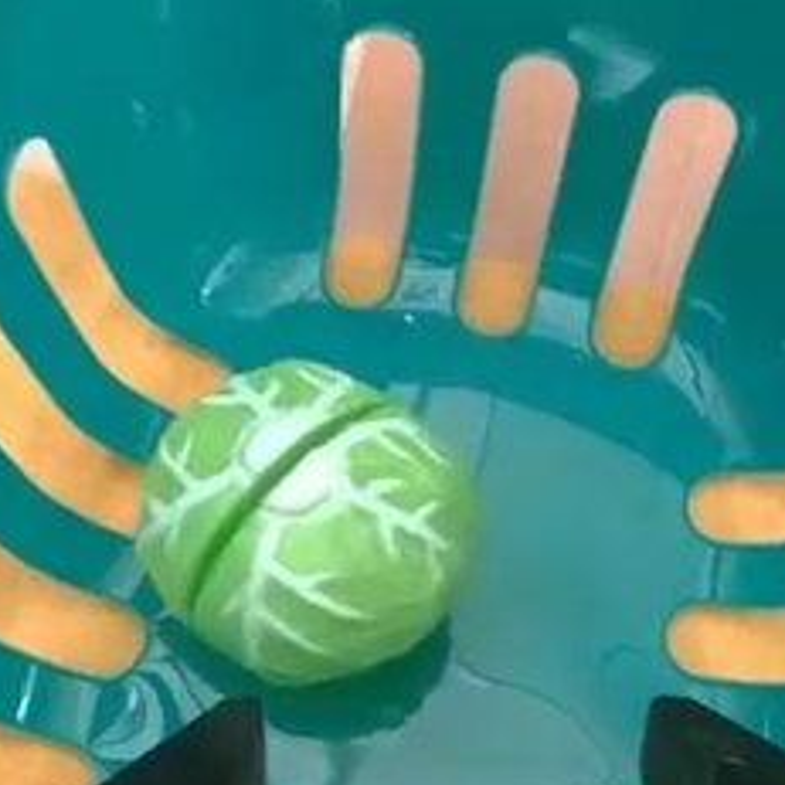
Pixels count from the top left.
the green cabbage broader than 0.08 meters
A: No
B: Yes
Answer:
A
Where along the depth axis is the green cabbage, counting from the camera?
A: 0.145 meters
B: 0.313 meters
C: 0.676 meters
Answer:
A
